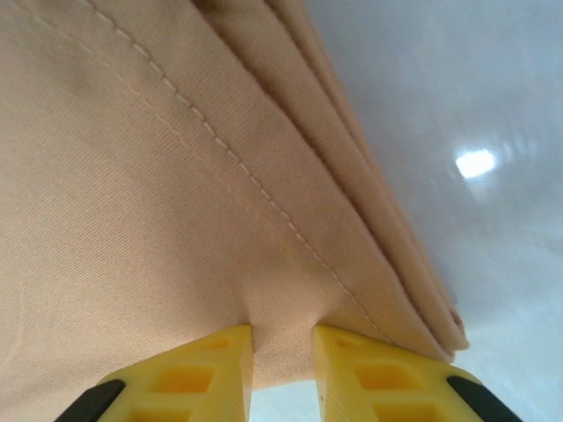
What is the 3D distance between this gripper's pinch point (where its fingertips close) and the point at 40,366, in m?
0.08

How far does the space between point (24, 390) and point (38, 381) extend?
0.034 ft

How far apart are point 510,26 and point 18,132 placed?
0.288 ft

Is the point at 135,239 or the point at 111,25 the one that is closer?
the point at 111,25

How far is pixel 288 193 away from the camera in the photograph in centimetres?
6.6

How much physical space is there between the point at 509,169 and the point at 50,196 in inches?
3.66

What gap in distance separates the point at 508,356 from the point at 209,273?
0.08 meters

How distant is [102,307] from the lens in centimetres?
9.2

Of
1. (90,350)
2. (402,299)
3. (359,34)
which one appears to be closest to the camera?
(359,34)

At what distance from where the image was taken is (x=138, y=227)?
77 mm

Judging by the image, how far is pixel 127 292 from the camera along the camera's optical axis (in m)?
0.09

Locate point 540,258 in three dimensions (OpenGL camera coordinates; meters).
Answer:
(0.055, -0.010, -0.072)

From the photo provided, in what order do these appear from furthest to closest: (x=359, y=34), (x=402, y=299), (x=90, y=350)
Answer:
(x=90, y=350) > (x=402, y=299) > (x=359, y=34)

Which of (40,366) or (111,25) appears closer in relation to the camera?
(111,25)

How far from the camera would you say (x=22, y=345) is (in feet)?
0.35

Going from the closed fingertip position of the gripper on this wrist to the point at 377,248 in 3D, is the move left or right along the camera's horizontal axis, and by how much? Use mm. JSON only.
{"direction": "right", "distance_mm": 19}

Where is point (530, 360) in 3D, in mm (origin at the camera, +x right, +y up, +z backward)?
(66, -39, -90)

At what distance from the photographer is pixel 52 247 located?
0.08 meters

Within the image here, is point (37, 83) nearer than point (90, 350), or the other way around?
point (37, 83)

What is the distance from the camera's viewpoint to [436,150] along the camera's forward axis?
0.06 metres

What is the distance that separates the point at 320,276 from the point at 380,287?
0.041 ft

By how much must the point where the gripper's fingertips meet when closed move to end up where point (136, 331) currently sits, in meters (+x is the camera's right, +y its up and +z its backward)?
(-0.040, 0.002, -0.002)

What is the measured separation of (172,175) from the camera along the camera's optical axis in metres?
0.07

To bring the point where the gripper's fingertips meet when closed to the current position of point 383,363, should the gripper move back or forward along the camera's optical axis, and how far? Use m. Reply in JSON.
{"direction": "back", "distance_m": 0.023}

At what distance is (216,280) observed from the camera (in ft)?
0.27

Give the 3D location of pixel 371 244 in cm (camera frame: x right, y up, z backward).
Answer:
(1.9, -0.6, -6.8)

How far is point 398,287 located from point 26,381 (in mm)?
127
